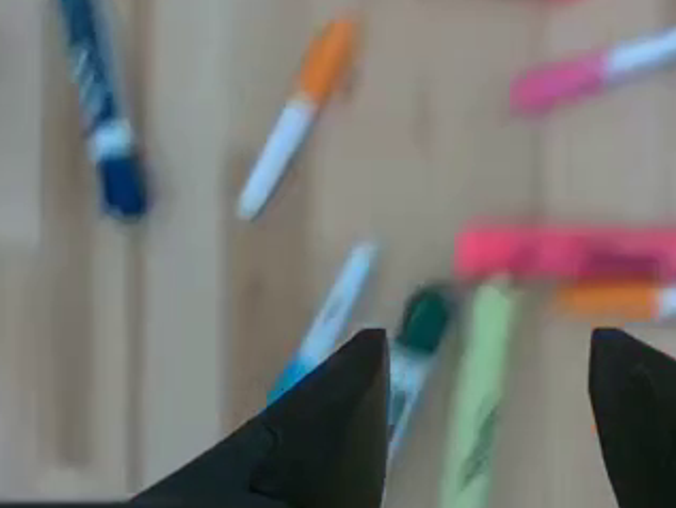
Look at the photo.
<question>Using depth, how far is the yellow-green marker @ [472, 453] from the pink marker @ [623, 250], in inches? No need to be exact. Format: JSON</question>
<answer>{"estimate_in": 4}</answer>
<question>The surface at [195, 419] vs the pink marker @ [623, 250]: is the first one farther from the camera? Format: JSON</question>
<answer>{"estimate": true}</answer>
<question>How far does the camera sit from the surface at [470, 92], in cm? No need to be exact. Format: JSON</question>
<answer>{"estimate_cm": 27}</answer>
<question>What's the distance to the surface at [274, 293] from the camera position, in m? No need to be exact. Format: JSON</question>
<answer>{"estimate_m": 0.29}</answer>
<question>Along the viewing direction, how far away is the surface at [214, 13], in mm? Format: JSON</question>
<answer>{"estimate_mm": 299}</answer>
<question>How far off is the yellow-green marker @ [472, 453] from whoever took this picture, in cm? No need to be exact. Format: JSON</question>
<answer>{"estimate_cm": 25}</answer>
